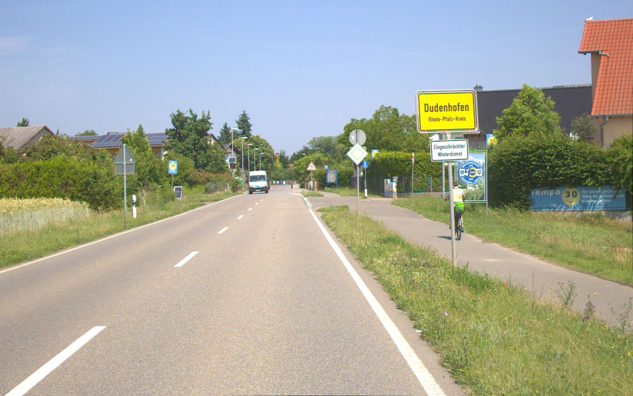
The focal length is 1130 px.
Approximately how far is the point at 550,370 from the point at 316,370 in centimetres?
186

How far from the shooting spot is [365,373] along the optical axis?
9146 millimetres

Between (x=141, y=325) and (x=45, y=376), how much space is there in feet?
10.5

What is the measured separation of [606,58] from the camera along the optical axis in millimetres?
59600

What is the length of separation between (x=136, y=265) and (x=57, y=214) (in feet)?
54.6

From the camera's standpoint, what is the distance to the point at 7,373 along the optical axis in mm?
9161

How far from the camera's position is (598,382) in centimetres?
805

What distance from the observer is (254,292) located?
15318mm

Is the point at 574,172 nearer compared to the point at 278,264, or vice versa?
the point at 278,264

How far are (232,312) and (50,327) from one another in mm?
2215

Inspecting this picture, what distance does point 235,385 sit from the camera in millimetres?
8506

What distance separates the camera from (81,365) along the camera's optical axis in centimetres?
938

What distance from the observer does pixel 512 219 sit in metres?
43.2

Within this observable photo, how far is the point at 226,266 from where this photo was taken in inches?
785

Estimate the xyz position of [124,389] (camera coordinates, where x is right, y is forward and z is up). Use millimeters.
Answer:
(-1388, 8244, -1420)

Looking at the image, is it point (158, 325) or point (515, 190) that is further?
point (515, 190)

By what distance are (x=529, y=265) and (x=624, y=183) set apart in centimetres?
2201

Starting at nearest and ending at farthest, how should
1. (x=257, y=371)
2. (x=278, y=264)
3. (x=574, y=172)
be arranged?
(x=257, y=371), (x=278, y=264), (x=574, y=172)

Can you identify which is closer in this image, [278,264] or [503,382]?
[503,382]

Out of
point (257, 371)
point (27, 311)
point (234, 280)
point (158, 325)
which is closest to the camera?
point (257, 371)

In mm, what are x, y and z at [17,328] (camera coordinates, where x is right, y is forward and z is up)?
(-3128, 11891, -1409)

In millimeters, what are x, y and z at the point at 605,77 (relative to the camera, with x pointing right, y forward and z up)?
(15377, 59667, 6131)

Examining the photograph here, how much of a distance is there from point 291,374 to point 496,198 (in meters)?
39.7
